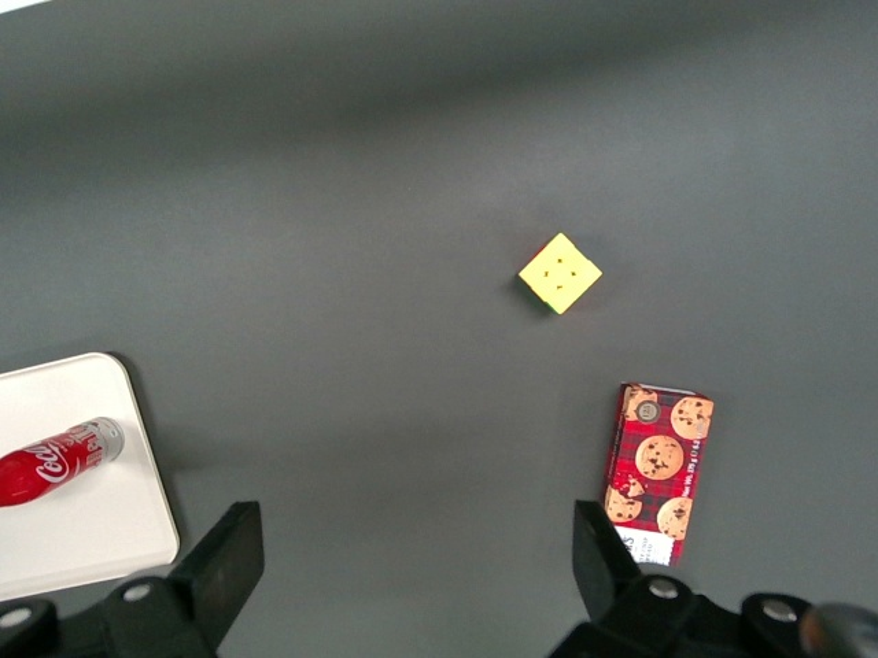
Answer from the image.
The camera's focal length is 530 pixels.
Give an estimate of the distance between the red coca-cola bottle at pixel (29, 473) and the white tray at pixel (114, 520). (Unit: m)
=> Around 0.166 meters.
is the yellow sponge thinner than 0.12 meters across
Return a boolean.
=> True
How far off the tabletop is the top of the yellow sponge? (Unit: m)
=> Around 0.058 meters.
